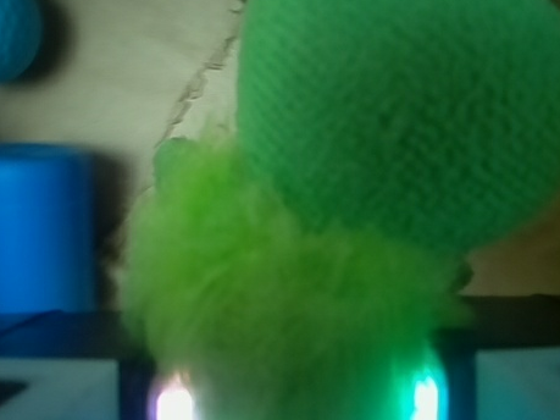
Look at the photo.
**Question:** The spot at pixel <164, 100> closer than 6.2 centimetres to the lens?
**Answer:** no

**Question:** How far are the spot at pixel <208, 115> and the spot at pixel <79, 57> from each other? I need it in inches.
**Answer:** about 2.0 inches

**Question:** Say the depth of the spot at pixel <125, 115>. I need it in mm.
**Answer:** about 143 millimetres

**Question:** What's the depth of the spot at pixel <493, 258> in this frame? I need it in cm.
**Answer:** about 12.9 centimetres

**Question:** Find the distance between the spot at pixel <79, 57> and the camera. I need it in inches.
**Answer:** about 5.6 inches

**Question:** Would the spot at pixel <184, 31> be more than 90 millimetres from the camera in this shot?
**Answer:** yes

